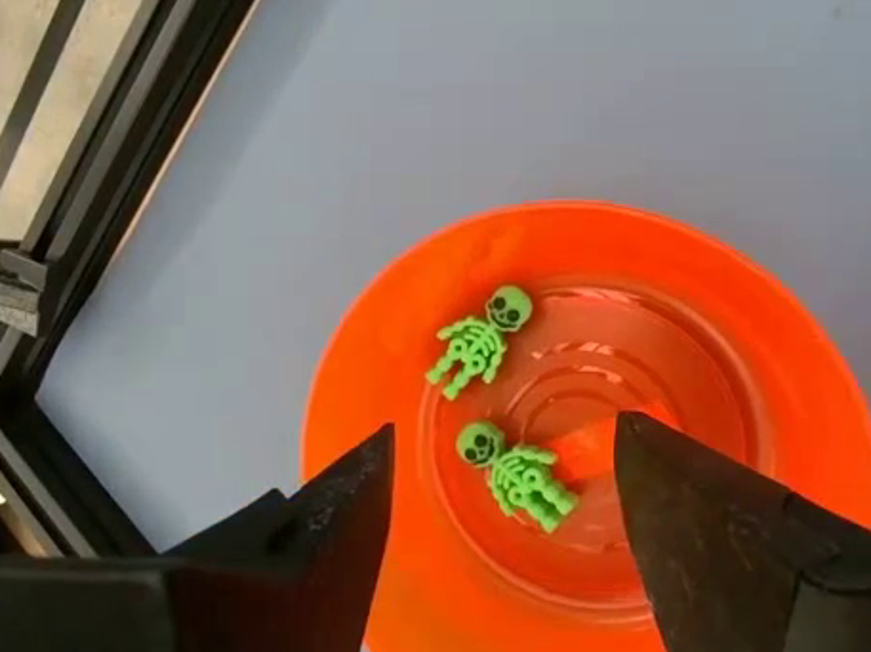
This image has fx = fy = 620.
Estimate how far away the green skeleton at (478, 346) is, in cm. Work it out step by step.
True span ≈ 3.3 cm
Edge pixels: (429, 382), (530, 310)
Span in the image = √((530 - 429)² + (382 - 310)²) = 124 px
Depth = focal length × true span / span in the image = 620 × 3.3 / 124 = 16.5 cm
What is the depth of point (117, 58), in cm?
20.2
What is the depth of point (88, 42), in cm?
127.6
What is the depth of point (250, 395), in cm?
21.0
